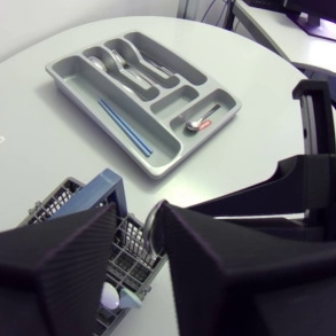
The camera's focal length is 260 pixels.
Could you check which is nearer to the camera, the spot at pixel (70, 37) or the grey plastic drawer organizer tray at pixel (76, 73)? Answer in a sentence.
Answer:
Between the spot at pixel (70, 37) and the grey plastic drawer organizer tray at pixel (76, 73), the one that comes first in depth is the grey plastic drawer organizer tray at pixel (76, 73).
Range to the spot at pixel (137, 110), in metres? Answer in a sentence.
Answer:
Measured from the camera, the spot at pixel (137, 110) is 0.492 m away.
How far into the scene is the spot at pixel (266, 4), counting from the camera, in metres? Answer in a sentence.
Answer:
The depth of the spot at pixel (266, 4) is 1.069 m.
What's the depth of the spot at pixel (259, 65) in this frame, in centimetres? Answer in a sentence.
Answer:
The spot at pixel (259, 65) lies at roughly 73.0 cm from the camera.
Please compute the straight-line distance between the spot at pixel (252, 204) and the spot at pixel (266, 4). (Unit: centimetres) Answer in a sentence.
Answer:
The real-world distance between the spot at pixel (252, 204) and the spot at pixel (266, 4) is approximately 133.9 cm.
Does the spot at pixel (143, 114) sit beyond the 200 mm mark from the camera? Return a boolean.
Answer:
true
